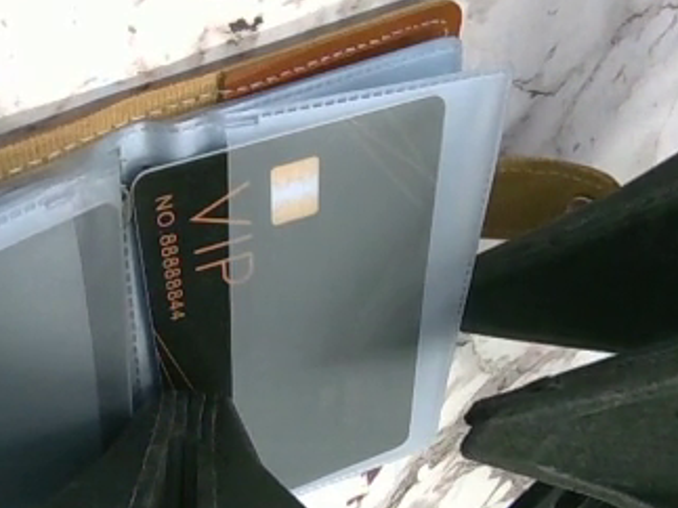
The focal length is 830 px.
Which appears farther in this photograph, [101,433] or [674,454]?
[674,454]

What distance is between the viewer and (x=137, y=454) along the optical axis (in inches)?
4.13

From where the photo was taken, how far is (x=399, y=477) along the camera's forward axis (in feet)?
0.816

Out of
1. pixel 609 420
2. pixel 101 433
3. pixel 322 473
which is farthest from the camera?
pixel 322 473

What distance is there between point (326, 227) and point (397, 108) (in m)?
0.023

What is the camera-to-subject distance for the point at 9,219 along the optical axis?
0.098 meters

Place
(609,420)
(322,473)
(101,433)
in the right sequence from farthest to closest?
(322,473) > (609,420) > (101,433)

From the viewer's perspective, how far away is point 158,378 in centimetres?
13.6

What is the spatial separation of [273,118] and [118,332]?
0.040m

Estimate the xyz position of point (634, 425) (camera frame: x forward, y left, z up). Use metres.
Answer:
(0.145, -0.050, -0.029)

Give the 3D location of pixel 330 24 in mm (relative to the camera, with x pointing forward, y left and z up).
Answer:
(145, 2, 39)

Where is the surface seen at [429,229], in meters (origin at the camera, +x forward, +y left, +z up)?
(0.154, -0.016, 0.004)

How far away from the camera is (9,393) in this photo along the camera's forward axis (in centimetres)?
10.7

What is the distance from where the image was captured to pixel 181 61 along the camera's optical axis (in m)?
0.123

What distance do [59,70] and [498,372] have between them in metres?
0.197

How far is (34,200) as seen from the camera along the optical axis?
0.100m

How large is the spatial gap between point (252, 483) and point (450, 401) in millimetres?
163

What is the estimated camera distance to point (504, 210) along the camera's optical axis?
19.2 cm

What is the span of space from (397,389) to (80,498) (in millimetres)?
96

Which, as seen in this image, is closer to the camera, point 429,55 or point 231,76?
point 231,76

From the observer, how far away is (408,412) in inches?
7.14

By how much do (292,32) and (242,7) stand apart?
13mm

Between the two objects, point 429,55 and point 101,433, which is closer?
point 101,433
